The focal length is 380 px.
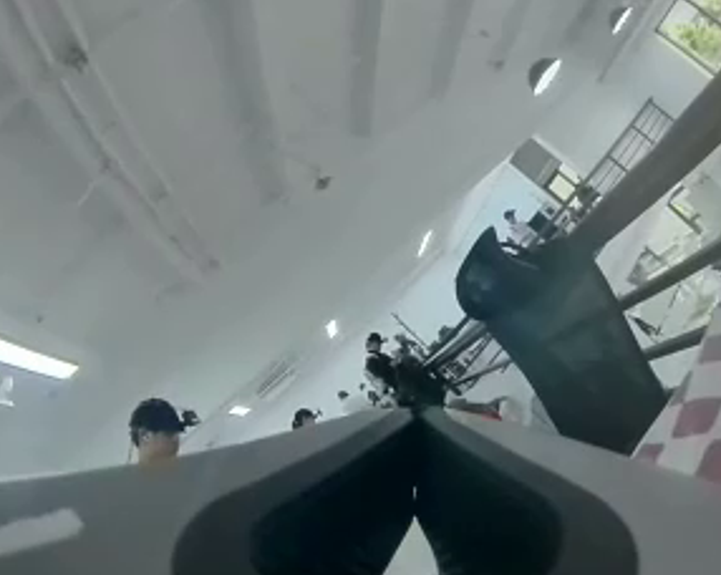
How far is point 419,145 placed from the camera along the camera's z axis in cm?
503.2

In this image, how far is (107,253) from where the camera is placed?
3364 mm

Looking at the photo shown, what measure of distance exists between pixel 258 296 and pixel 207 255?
815mm

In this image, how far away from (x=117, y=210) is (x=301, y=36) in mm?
2279

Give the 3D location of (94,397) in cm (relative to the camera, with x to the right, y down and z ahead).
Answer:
(-319.1, 136.9, 422.6)

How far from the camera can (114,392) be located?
4419 mm

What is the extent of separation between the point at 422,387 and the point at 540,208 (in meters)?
4.00

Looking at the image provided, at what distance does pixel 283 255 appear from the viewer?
4.77 m

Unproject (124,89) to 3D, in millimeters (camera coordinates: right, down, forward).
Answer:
(-1804, -1391, 2435)

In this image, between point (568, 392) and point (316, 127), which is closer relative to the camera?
point (568, 392)

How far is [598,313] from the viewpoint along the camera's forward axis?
0.73 m

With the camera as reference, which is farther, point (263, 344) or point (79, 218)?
point (263, 344)

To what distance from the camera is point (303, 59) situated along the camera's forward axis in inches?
129.71

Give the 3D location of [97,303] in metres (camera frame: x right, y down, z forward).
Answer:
(-2.713, 0.230, 3.665)

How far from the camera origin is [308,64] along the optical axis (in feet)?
11.07

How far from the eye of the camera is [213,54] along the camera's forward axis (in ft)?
8.96

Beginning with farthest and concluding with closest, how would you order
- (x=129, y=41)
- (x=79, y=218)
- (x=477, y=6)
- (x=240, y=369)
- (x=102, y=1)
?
(x=240, y=369), (x=477, y=6), (x=79, y=218), (x=129, y=41), (x=102, y=1)

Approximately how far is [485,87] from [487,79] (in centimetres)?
12.9

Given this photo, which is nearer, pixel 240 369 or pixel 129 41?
pixel 129 41

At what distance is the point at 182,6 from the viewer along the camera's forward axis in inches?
88.47

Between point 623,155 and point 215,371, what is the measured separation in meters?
6.89

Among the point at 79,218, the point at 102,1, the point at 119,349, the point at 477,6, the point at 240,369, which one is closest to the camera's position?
the point at 102,1

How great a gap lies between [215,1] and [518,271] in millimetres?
3001
